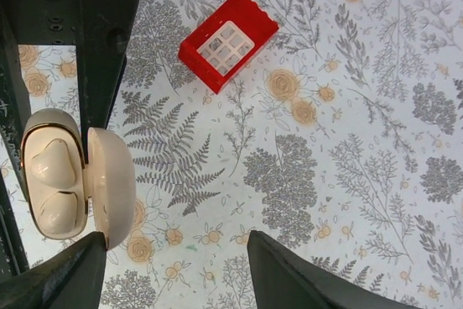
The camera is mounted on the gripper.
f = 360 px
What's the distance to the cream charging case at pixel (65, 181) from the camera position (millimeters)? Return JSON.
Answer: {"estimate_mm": 136}
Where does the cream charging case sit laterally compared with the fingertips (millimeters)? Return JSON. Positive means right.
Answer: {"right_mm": -42}
